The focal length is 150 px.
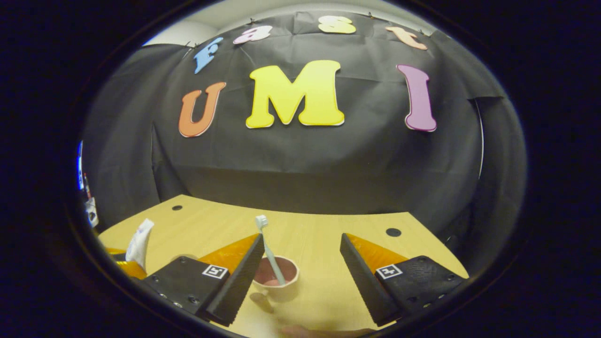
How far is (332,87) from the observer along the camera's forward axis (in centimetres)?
42.4

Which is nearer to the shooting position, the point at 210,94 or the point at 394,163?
the point at 394,163

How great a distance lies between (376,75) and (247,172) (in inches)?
24.39

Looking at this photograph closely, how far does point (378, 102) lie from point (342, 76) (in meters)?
0.17

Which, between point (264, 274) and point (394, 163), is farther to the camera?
point (394, 163)

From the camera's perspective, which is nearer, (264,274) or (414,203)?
(264,274)

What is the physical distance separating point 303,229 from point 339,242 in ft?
0.39

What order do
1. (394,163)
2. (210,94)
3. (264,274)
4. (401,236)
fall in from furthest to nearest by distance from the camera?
(210,94) > (394,163) > (401,236) > (264,274)

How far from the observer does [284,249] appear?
1.072ft

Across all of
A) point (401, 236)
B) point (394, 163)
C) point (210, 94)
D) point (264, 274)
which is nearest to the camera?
point (264, 274)

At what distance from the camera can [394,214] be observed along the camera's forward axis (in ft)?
1.54

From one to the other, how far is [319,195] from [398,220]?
0.31 metres

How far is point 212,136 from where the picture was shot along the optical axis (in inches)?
19.91

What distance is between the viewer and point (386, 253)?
0.09m

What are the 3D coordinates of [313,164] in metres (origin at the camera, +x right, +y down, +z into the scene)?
(0.035, -0.031, 0.470)

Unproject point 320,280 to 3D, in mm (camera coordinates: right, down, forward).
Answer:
(37, 241, 223)

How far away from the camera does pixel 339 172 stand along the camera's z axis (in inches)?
18.18

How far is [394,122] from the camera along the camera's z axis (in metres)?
0.39

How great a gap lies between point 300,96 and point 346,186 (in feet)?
1.23

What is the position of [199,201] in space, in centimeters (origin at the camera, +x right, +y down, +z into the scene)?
(-46.4, 14.4, 55.3)

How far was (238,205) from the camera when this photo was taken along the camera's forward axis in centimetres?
54.6

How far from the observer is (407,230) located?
357 mm
